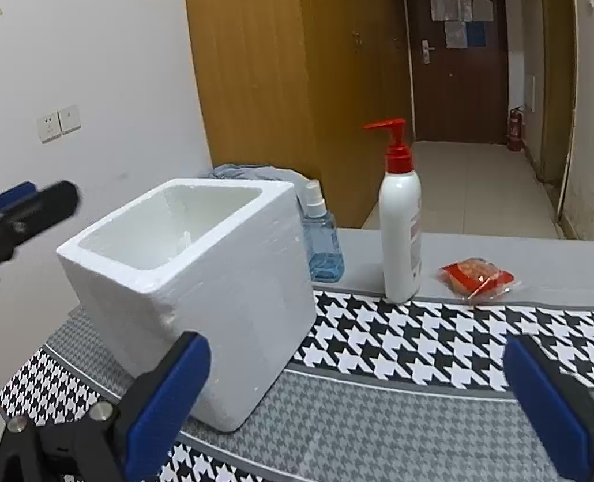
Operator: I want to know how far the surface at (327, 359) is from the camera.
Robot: 335 millimetres
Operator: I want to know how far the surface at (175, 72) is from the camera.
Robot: 1407 millimetres
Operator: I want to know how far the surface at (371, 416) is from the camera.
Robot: 267 millimetres
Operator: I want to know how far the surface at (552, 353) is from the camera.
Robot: 262 millimetres
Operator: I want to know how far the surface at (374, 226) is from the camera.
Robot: 2134 millimetres
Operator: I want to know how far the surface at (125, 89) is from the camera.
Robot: 1192 millimetres
